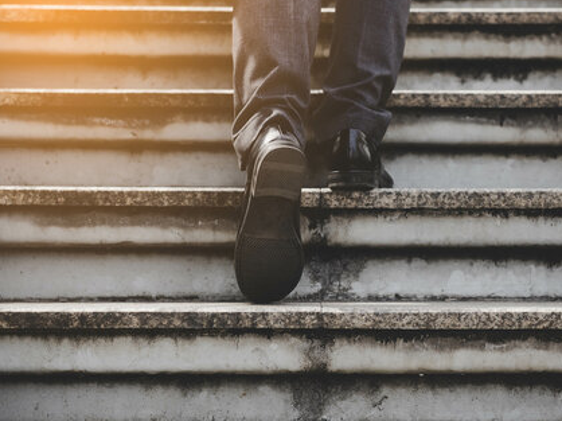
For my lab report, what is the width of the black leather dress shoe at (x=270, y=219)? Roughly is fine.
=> Around 9 cm
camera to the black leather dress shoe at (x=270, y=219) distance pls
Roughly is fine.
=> Around 149 cm
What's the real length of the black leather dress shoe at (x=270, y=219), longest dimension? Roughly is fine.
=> Around 27 cm
